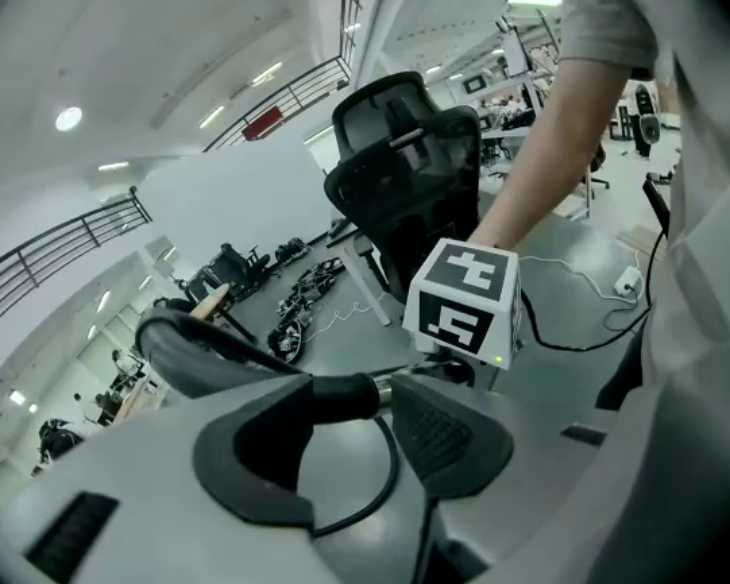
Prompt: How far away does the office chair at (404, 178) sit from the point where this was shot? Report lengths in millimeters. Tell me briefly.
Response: Maybe 550mm.

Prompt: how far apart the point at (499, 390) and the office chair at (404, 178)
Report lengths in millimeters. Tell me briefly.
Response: Just about 997mm.

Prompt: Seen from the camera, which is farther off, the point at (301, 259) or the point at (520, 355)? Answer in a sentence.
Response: It would be the point at (301, 259).

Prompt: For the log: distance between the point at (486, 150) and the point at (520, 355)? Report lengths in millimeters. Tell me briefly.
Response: roughly 2473mm

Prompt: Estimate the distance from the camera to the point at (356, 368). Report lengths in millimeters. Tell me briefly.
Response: About 1365mm from the camera.

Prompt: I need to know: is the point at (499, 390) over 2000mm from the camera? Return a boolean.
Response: False

